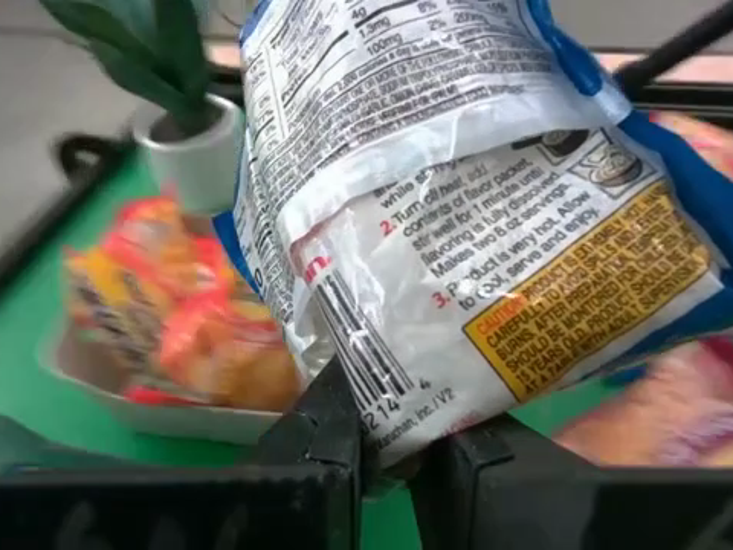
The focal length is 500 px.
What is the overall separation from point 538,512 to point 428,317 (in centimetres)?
3.4

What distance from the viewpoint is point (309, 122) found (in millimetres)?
90

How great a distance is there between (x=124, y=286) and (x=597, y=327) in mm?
276

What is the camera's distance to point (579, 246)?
0.073 meters

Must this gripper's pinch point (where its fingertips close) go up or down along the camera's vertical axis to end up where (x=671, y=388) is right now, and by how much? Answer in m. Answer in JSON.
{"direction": "down", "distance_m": 0.043}

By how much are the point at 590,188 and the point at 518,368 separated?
1.14 inches

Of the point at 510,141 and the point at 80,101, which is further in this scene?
the point at 80,101

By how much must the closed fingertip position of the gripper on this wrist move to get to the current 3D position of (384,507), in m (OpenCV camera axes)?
(0.007, 0.114, 0.173)

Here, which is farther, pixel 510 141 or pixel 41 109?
pixel 41 109

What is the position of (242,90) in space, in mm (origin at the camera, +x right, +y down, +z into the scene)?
(-158, -232, 616)

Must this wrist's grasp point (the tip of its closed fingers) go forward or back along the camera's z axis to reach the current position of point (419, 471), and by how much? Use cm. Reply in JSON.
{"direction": "back", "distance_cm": 3.1}

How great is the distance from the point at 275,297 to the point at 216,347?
177mm

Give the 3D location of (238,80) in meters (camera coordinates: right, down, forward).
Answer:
(-0.166, -0.253, 0.634)

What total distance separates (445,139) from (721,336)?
1.030 ft

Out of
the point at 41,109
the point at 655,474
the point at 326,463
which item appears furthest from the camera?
the point at 41,109

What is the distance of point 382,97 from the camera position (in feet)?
0.274

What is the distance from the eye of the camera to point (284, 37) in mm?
100

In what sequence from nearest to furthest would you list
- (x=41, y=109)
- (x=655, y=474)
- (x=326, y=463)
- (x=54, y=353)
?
(x=655, y=474), (x=326, y=463), (x=54, y=353), (x=41, y=109)

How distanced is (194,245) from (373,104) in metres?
0.254

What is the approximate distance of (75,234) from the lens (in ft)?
1.520

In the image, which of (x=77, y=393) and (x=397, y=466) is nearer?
(x=397, y=466)

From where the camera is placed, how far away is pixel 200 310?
268mm

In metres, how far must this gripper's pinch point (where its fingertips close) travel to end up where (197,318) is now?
0.181

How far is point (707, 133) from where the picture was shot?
0.443 m

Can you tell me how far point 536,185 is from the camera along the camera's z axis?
3.01 inches

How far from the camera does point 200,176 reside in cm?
44.9

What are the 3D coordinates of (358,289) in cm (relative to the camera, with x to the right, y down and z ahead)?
(-0.1, 0.2, 7.7)
